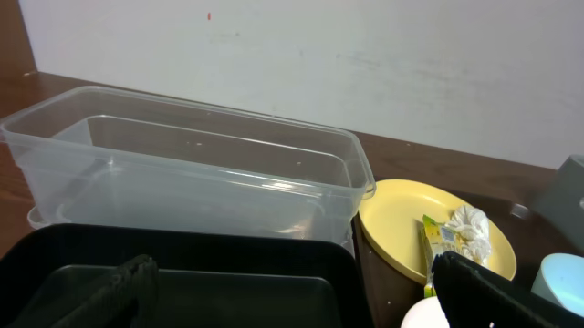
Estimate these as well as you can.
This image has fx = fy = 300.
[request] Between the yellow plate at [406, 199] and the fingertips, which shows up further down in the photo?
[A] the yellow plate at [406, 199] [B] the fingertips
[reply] B
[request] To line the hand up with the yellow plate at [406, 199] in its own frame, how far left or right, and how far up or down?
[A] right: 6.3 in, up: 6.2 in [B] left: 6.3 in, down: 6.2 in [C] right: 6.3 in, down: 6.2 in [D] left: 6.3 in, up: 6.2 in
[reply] C
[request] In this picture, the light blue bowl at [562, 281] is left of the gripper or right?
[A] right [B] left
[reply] A
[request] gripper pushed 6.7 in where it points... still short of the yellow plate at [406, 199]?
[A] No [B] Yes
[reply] B
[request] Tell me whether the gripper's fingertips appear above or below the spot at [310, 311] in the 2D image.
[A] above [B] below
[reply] A
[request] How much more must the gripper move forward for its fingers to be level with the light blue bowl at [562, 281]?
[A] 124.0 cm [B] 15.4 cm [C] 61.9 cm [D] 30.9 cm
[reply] B
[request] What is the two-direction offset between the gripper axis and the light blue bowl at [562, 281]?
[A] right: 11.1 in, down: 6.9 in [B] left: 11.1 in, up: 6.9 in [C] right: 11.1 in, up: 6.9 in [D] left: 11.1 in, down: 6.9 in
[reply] A
